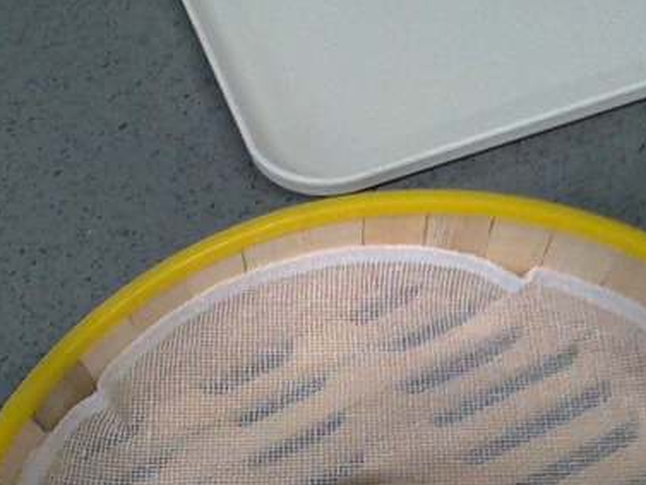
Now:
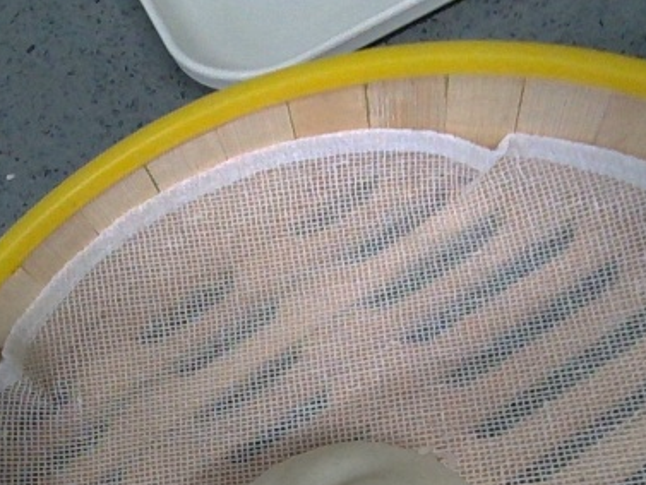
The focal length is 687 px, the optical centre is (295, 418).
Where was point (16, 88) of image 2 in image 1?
[105, 157]
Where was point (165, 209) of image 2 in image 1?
[248, 286]
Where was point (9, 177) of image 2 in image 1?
[90, 231]
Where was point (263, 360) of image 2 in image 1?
[311, 421]
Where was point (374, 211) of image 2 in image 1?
[416, 311]
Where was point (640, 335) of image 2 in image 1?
[624, 440]
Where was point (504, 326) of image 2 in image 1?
[515, 419]
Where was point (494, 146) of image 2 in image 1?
[522, 275]
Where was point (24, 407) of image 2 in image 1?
[103, 432]
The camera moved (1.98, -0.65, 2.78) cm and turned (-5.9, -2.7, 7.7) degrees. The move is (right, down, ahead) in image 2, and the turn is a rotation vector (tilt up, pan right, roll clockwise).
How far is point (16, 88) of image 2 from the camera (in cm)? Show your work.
Same point in image 1: (105, 157)
Lens distortion: small
With the camera's turn undone = (105, 157) rotated by (5.9, 2.7, -7.7) degrees = (93, 104)
Shift in x = 93 - 16 = 77 px
Pixels from centre = 93 - 295 = -202 px
Depth = (focal length * move right - pixels from centre * move ahead) / shift = (687 * 1.98 - (-202) * 2.78) / 77 = (1360.26 - (-561.56)) / 77 = 1921.82 / 77 = 25.0 cm
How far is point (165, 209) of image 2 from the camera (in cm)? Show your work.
Same point in image 1: (248, 286)
Lens distortion: small
With the camera's turn undone = (248, 286) rotated by (5.9, 2.7, -7.7) degrees = (257, 217)
Shift in x = 257 - 165 = 92 px
Pixels from centre = 257 - 295 = -38 px
Depth = (focal length * move right - pixels from centre * move ahead) / shift = (687 * 1.98 - (-38) * 2.78) / 92 = (1360.26 - (-105.64)) / 92 = 1465.9 / 92 = 15.9 cm
